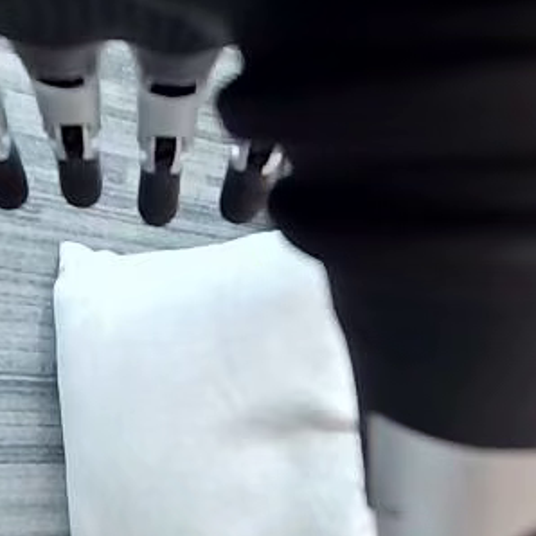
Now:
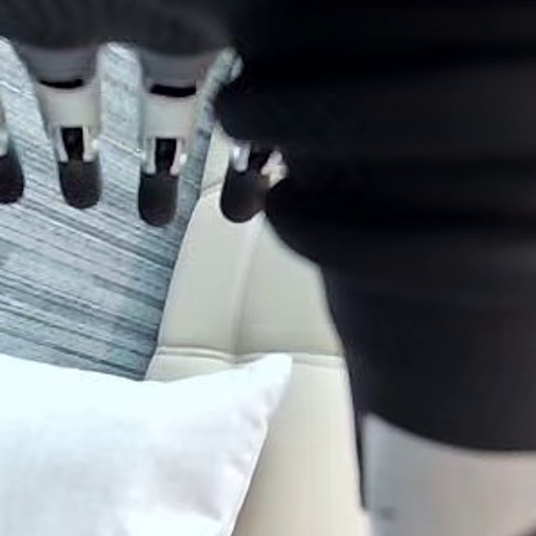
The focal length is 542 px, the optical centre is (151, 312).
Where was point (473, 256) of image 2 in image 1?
on the gripper
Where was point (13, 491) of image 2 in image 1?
[227, 336]
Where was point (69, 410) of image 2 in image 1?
[258, 258]
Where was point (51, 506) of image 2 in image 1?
[271, 335]
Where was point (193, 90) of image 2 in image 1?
on the gripper
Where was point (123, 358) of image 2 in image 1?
hidden
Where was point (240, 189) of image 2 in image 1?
on the gripper
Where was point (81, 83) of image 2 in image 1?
on the gripper
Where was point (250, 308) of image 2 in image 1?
hidden
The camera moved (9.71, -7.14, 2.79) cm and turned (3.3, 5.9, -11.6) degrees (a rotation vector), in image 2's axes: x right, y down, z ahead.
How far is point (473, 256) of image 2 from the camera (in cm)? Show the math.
In image 1: it moves with the camera, so can't triangulate
Estimated depth ≈ 4.9 cm
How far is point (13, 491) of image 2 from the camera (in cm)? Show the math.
In image 1: (227, 336)
Lens distortion: small
With the camera's turn undone = (227, 336) rotated by (-3.3, -5.9, 11.6) degrees = (162, 376)
Parallax in x = 162 - 13 = 149 px
Pixels from centre = 162 - 151 = 11 px
Depth = (focal length · move right - pixels from centre · move ahead) / parallax = (542 · 9.71 - 11 · 2.79) / 149 = (5262.82 - 30.69) / 149 = 5232.13 / 149 = 35.1 cm
